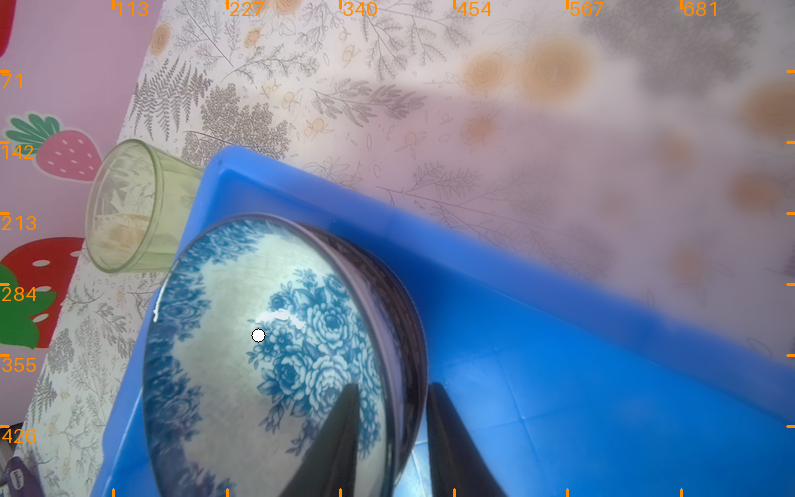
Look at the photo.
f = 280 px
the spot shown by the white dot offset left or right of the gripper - left 65 mm
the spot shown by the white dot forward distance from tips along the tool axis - 42 mm
